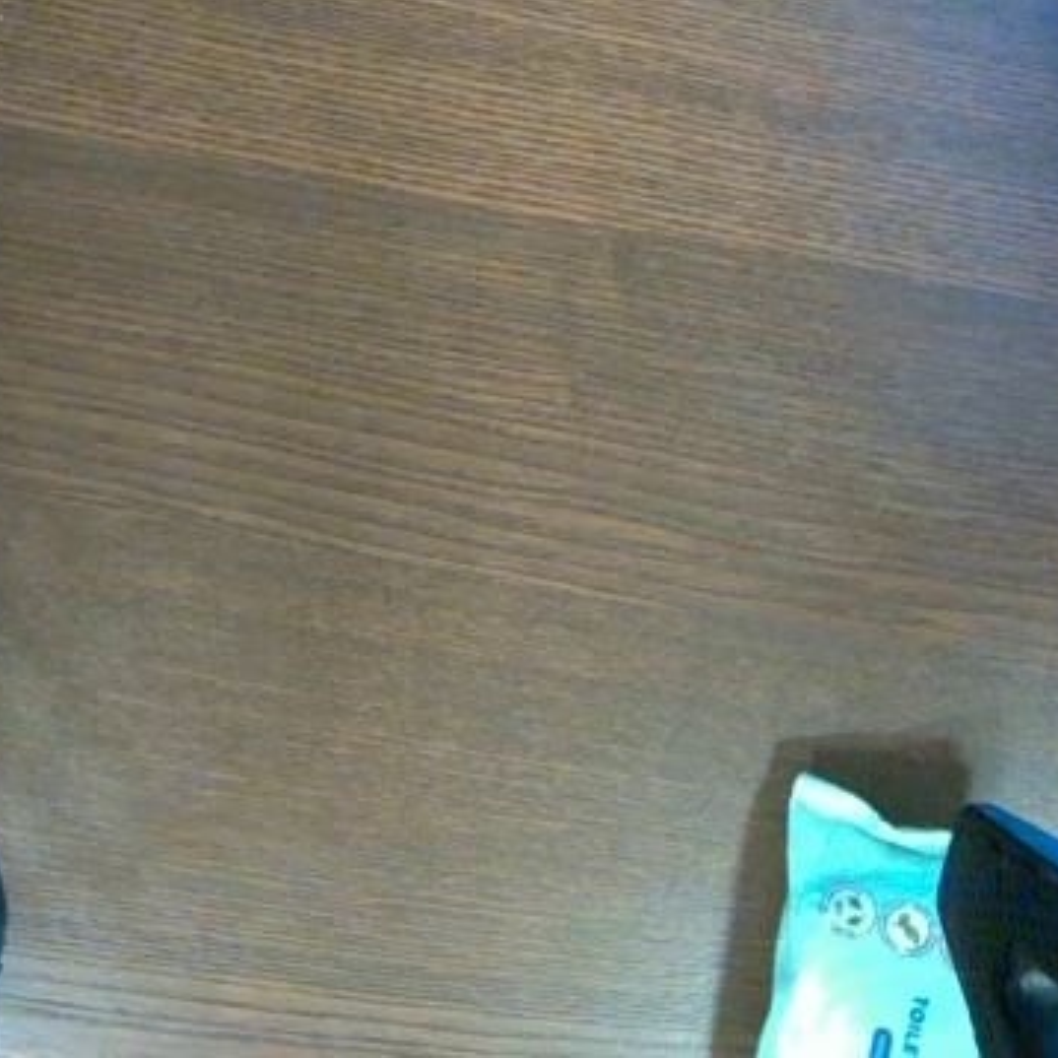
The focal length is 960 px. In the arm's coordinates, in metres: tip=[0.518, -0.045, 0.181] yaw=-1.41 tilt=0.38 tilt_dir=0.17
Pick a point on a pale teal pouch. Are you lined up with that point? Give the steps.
Pale teal pouch: pixel (867, 994)
Going straight down, the gripper lands at: (478, 590)
Error right in the picture: about 0.110 m
Error up in the picture: about -0.110 m
Picture right, in the arm's axes = (cos(yaw), sin(yaw)) = (cos(-1.41), sin(-1.41)) = (0.160, -0.987)
Picture up, in the arm's axes = (-sin(yaw), cos(yaw)) = (0.987, 0.160)
Move = error right * picture right + error up * picture up = 0.110 * (0.160, -0.987) + (-0.110) * (0.987, 0.160) = (-0.091, -0.126) m
New position = tip + move = (0.518, -0.045) + (-0.091, -0.126) = (0.427, -0.171) m
Length of the move = sqrt((-0.091)^2 + (-0.126)^2) = 0.155 m
Lined up (within 0.02 m)? 0.155 >= 0.02, so no
